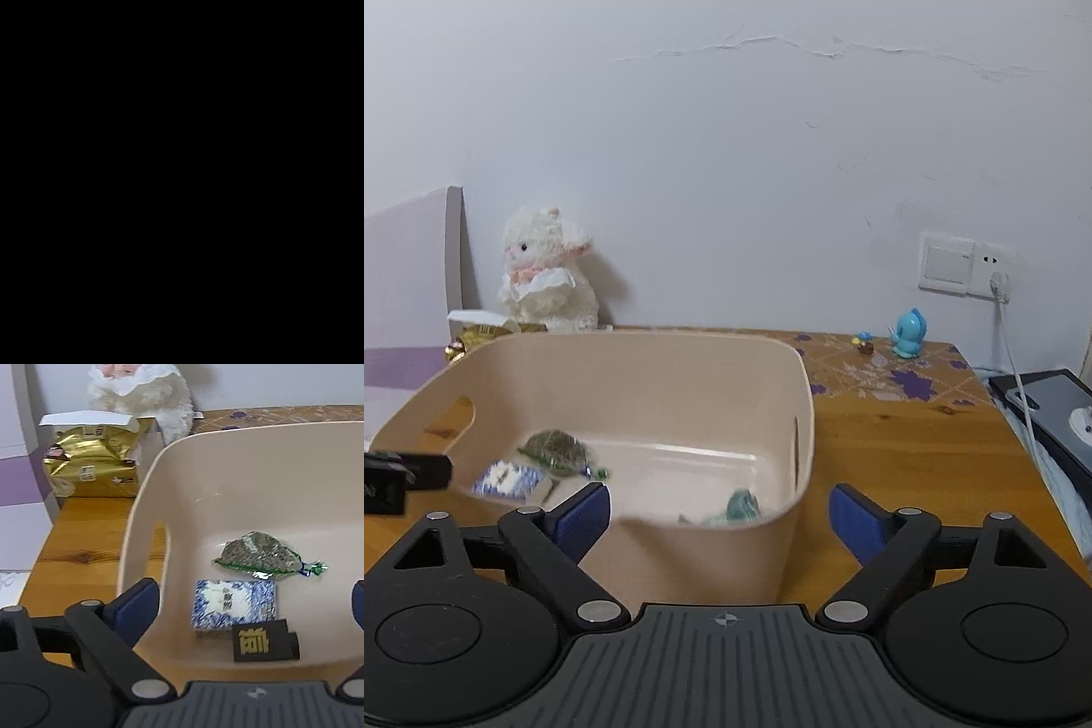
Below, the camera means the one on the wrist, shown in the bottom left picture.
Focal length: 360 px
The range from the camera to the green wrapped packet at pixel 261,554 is 300 millimetres.
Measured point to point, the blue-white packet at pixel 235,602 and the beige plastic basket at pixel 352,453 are 162 millimetres apart.
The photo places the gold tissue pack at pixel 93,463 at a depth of 421 millimetres.
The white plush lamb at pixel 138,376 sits 423 millimetres from the camera.
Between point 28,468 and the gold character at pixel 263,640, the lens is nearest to the gold character at pixel 263,640.
